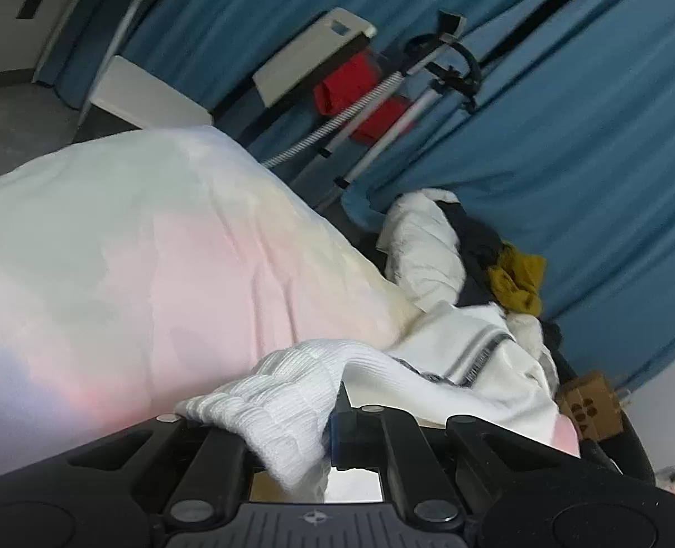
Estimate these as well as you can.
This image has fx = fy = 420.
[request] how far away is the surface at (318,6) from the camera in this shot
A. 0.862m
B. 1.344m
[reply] B
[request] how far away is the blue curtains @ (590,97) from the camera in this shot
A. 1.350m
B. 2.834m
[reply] A
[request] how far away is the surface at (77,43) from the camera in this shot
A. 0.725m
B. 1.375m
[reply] B
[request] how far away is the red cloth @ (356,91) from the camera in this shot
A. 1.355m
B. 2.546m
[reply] A
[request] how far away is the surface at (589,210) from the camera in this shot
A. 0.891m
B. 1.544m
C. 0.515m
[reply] B
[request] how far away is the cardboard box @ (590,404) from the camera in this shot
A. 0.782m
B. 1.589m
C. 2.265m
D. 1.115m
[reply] B
